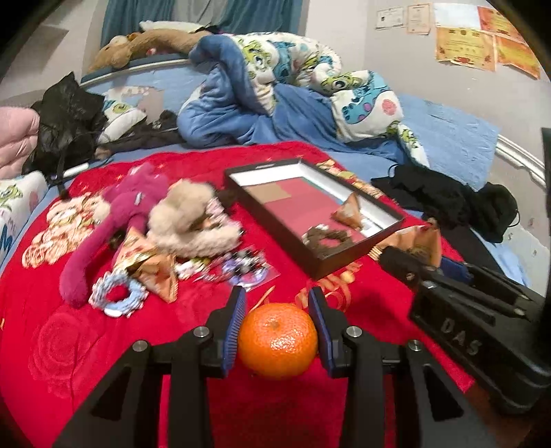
Using depth, how far is pixel (359, 81) from the black open box @ (275, 221)?
Estimated: 97 cm.
Find the depth of the magenta plush @ (113, 227).
The magenta plush @ (113, 227) sits about 22 cm away.
Tell me: pixel (233, 132) or the orange mandarin @ (278, 340), which is nearer the camera?
It's the orange mandarin @ (278, 340).
please estimate depth for the blue-white scrunchie @ (117, 293)
Around 19 cm.
Give me the depth of pixel (423, 216).
It's 42 cm away.
Could you estimate how far pixel (113, 272) is from the camera?
The depth is 17 cm.
Would you say the black open box @ (275, 221) sits under 17 cm away from the camera?
No
Depth estimate for pixel (329, 123), please.
Estimated at 85 cm.
